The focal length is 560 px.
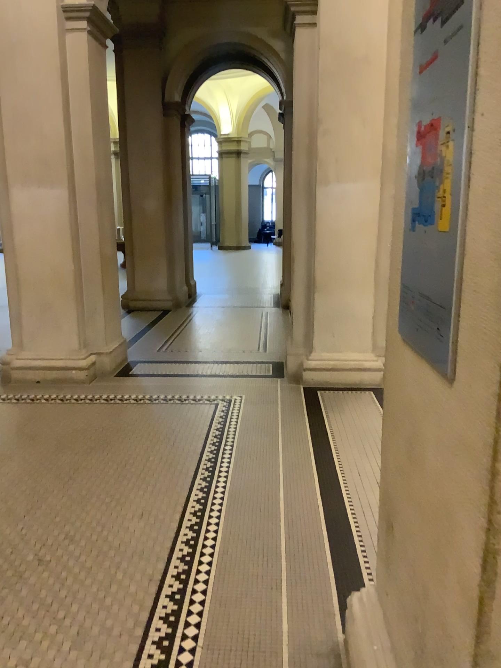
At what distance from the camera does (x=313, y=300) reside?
4.82 metres

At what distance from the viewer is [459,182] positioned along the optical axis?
0.99m

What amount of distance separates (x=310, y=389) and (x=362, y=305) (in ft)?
2.90

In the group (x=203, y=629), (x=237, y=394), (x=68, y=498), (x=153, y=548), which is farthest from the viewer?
(x=237, y=394)

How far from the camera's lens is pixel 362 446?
3.60 meters

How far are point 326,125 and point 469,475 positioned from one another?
4.10 m

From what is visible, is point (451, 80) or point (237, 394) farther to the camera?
point (237, 394)

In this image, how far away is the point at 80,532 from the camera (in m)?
2.62

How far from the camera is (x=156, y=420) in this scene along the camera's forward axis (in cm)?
407

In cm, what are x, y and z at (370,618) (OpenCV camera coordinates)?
(38, 90, 172)

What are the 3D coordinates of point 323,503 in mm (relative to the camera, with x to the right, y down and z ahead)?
(387, 923, 2898)

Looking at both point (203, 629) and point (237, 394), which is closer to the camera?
point (203, 629)

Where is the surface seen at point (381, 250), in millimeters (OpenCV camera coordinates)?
(1163, -673, 4910)

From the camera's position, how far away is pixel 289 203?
16.2 ft

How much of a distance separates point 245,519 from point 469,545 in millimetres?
1942

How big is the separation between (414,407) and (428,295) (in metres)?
0.30

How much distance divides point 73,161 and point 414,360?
4.26m

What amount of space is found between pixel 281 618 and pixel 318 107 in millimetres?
3909

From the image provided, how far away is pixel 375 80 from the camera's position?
456cm

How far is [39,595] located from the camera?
220cm

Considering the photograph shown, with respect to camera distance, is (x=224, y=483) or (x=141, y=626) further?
(x=224, y=483)

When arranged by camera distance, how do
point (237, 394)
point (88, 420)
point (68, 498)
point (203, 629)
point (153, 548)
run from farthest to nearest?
point (237, 394) → point (88, 420) → point (68, 498) → point (153, 548) → point (203, 629)

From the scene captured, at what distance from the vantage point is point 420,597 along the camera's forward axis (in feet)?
4.11
